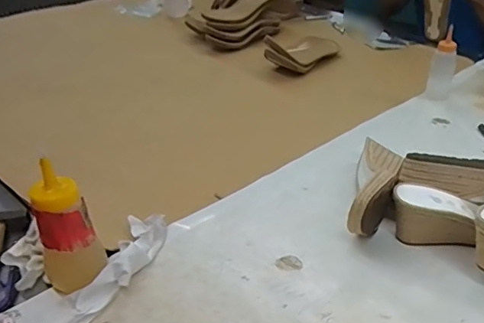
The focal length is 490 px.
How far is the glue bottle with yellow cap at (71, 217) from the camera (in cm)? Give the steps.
Edge pixels: (39, 160), (90, 283)
Actual size: about 14.2 cm
Size in pixels = sqrt((90 - 39)^2 + (283 - 160)^2) = 133 px
Distance = focal length * actual size / size in pixels = 490 * 14.2 / 133 = 52.3 cm
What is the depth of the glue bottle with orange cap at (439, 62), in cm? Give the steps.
Edge pixels: (453, 25), (434, 99)
Actual size: about 15.6 cm
Size in pixels = sqrt((453 - 434)^2 + (99 - 25)^2) = 76 px
Distance = focal length * actual size / size in pixels = 490 * 15.6 / 76 = 100.6 cm
